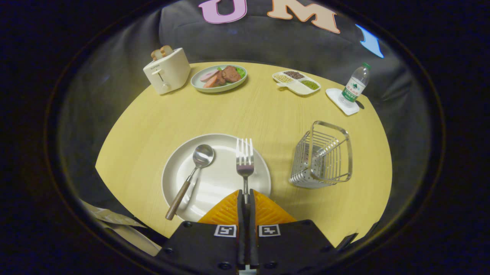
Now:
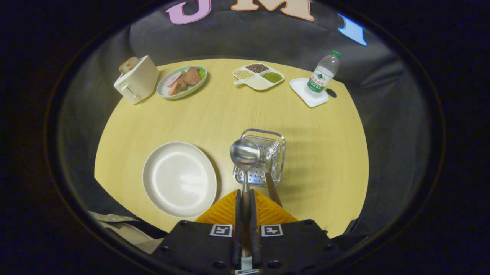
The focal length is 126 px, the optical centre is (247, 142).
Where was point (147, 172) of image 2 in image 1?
[171, 167]
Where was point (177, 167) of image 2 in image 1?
[212, 164]
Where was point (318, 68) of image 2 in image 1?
[352, 78]
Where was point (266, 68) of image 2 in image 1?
[302, 76]
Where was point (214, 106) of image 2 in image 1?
[257, 105]
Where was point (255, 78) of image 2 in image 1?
[295, 83]
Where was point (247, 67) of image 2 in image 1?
[285, 73]
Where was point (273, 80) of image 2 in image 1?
[311, 87]
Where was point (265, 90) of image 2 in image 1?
[306, 95]
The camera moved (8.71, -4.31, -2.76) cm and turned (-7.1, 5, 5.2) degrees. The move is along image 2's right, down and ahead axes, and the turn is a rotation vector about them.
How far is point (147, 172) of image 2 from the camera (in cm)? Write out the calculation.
Match in image 1: (171, 167)
Lens distortion: too large to triangulate
Depth by eye: about 25.5 cm
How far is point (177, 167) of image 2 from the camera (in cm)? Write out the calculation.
Match in image 1: (212, 164)
Lens distortion: too large to triangulate
Depth by eye: about 28.1 cm
